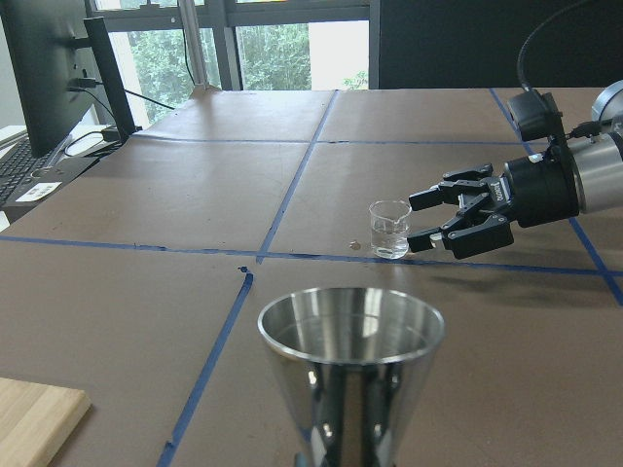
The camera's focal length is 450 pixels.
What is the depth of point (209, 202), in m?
0.705
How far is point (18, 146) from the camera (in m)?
1.229
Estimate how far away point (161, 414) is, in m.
0.379
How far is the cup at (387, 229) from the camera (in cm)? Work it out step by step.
Real span ~ 4.2 cm
Opposite edges: (371, 229), (407, 229)
Span in pixels = 407 - 371 = 36 px
Depth = focal length * real span / span in pixels = 450 * 4.2 / 36 = 52.5 cm
